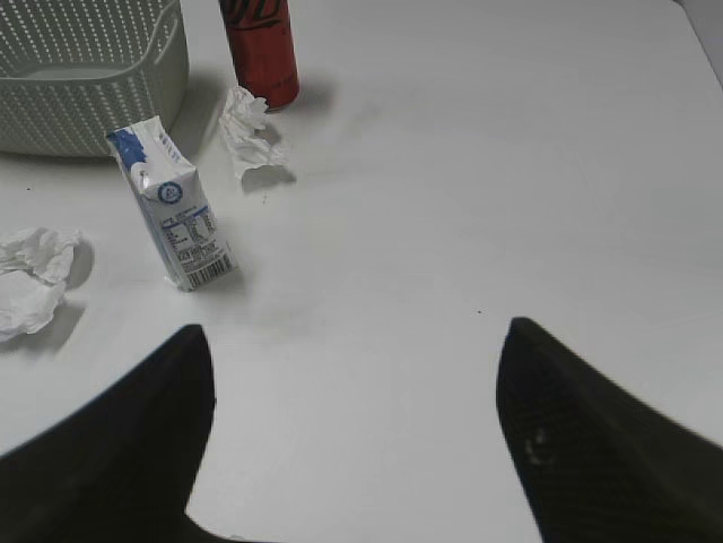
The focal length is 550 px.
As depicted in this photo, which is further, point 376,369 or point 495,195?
point 495,195

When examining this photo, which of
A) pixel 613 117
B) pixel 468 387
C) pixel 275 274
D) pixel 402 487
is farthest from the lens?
pixel 613 117

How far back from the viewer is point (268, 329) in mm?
391

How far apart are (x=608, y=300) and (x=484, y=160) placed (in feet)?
0.523

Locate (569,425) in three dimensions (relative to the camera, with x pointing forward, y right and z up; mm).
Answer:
(90, 33, -28)

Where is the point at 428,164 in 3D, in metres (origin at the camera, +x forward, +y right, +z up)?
(0.483, 0.056, 0.075)

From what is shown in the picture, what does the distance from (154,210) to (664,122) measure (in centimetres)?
44.0

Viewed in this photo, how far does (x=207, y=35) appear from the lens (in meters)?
0.609

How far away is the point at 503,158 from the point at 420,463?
27.0 centimetres

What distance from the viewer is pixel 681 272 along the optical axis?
16.08 inches

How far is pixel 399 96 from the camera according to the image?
538mm

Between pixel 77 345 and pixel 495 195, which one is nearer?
pixel 77 345

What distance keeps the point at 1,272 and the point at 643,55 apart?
604 mm

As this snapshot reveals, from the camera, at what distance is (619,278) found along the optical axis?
40.7 centimetres

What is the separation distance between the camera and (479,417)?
349 millimetres

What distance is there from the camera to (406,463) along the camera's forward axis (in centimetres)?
33.4

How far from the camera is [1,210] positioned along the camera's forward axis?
1.530ft

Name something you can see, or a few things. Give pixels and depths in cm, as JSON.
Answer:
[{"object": "milk", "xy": [173, 208], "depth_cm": 34.9}]
